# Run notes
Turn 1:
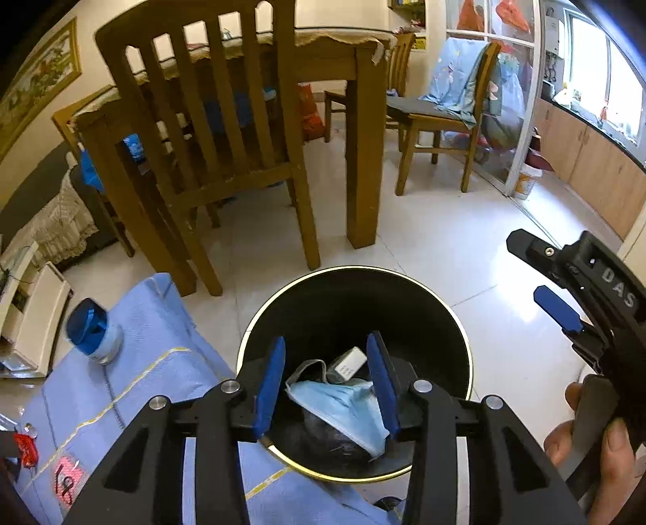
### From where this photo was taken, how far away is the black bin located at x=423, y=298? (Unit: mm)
~283 mm

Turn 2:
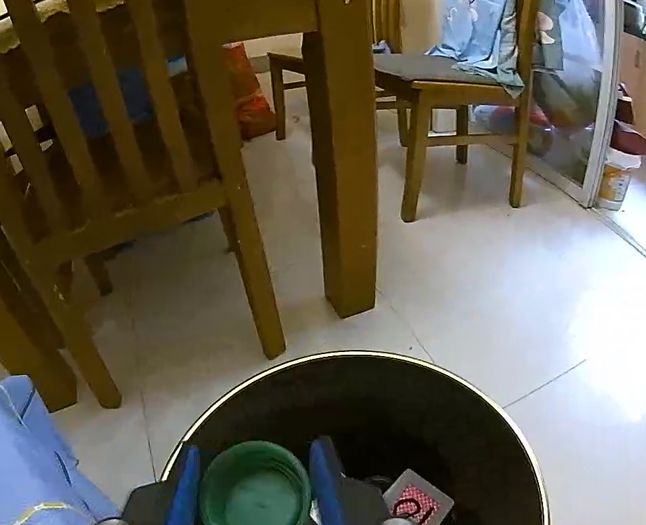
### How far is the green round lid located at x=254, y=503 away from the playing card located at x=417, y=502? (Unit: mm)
~260 mm

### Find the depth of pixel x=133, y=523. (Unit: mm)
~68 mm

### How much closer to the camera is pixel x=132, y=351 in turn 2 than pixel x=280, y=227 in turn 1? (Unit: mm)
172 mm

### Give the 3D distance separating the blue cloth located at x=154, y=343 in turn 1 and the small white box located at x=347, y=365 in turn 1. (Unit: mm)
~246 mm

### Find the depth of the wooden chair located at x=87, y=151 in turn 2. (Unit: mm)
~496 mm

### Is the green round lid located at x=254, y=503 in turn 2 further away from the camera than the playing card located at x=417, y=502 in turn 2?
No

